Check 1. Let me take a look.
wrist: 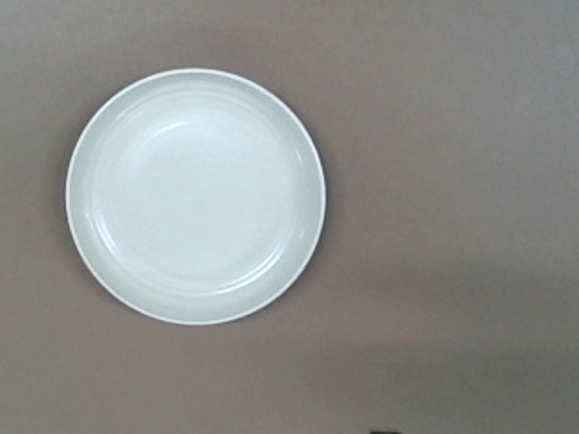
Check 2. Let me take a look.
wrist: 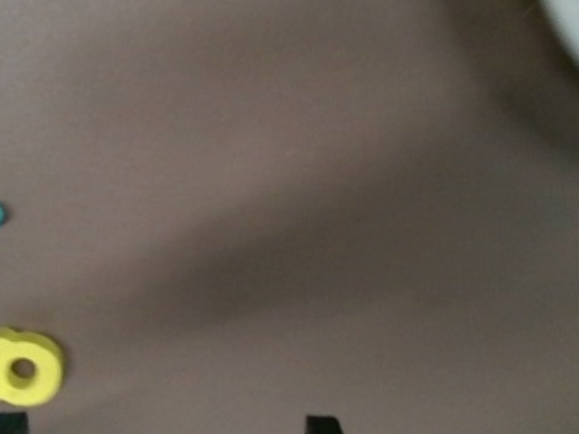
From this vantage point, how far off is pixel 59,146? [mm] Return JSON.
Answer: {"answer_mm": 208}
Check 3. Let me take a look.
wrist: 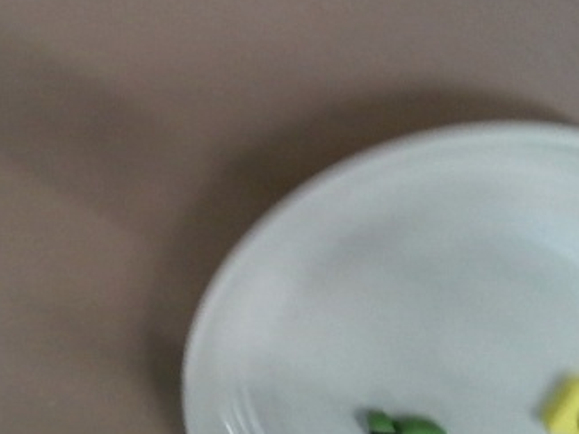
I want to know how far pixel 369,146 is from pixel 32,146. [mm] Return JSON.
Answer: {"answer_mm": 114}
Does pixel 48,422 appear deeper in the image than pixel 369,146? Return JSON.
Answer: {"answer": true}
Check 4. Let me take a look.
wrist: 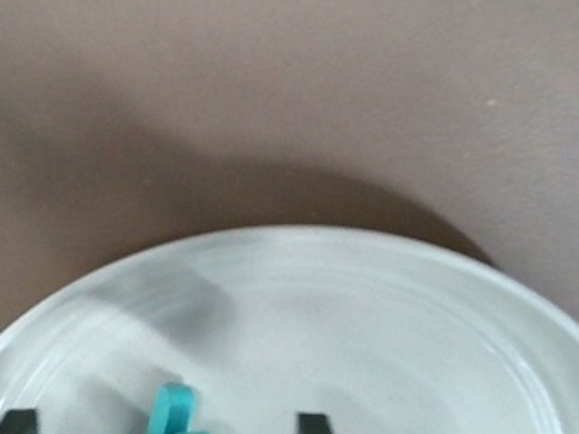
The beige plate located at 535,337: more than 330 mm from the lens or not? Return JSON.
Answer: {"answer": false}
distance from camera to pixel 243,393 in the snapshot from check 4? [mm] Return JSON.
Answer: {"answer_mm": 189}
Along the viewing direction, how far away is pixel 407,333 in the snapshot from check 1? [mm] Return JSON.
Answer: {"answer_mm": 577}
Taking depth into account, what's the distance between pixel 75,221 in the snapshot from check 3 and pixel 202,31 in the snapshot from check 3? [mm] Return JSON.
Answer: {"answer_mm": 81}
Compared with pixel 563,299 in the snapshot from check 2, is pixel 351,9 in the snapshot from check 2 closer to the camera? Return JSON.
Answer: {"answer": true}
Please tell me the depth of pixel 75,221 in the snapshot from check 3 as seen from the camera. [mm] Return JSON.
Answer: {"answer_mm": 240}
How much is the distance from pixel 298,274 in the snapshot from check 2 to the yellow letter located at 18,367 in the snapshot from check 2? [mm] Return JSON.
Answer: {"answer_mm": 100}
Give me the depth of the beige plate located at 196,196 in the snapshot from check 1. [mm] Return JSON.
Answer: {"answer_mm": 541}
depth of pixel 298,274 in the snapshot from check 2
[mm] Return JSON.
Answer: {"answer_mm": 235}
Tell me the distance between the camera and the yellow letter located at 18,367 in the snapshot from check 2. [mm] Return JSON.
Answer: {"answer_mm": 228}
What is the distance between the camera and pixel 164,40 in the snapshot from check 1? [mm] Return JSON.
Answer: {"answer_mm": 524}
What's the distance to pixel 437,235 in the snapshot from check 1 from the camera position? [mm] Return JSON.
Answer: {"answer_mm": 565}
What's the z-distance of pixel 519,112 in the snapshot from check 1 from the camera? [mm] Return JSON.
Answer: {"answer_mm": 554}
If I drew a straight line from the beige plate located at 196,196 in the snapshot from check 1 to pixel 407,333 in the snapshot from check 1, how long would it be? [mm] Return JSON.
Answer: {"answer_mm": 204}
